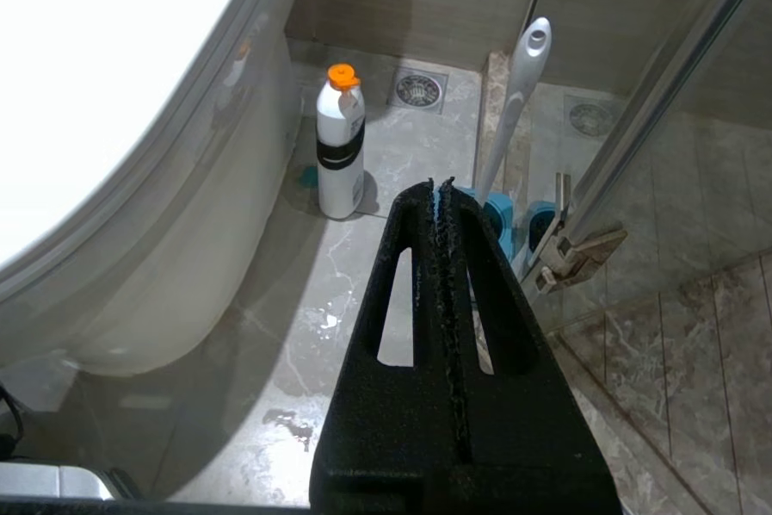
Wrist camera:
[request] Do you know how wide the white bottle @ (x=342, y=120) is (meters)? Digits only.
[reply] 0.054
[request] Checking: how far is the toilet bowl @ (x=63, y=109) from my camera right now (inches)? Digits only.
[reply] 13.6
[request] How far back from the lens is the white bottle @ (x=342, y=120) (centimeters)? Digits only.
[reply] 61.3
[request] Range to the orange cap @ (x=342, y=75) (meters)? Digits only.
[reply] 0.586
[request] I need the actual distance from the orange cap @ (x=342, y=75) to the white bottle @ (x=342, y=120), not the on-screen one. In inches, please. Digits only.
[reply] 2.0
